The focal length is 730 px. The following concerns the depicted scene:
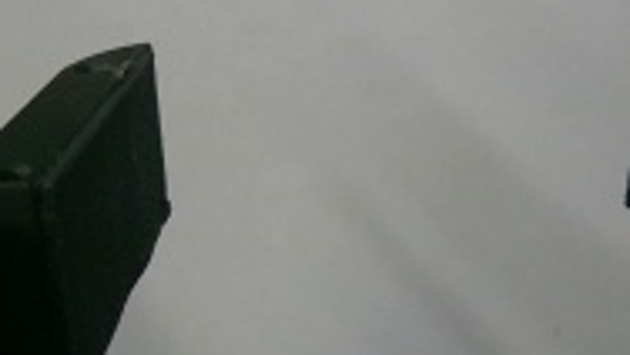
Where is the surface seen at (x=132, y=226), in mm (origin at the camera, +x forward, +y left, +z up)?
(93, 23, -6)

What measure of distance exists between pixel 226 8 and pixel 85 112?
6.01 inches

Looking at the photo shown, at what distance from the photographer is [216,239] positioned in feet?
0.64

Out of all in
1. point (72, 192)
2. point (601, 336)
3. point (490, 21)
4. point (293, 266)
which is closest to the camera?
point (72, 192)

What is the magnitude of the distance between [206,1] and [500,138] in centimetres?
10.5

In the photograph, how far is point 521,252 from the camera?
178 mm

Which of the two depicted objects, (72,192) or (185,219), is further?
(185,219)

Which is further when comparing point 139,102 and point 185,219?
point 185,219

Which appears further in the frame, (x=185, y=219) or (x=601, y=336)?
(x=185, y=219)

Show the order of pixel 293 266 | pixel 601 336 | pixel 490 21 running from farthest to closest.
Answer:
pixel 490 21 → pixel 293 266 → pixel 601 336

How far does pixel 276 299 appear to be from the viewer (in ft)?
0.60

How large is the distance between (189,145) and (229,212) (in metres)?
0.03

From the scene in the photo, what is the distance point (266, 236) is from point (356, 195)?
0.084 ft

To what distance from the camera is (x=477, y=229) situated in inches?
7.19

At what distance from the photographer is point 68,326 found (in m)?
0.08

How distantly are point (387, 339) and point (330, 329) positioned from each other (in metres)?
0.01

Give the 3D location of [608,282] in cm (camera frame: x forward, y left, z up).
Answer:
(17.1, -6.9, -2.5)

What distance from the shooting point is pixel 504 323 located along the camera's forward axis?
0.562 ft

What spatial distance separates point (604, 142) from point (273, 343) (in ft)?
0.32

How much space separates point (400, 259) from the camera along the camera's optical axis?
183 millimetres

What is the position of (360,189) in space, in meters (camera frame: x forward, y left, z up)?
(0.193, -0.012, -0.003)

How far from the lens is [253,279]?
0.19 m

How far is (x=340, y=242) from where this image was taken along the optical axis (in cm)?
18.7
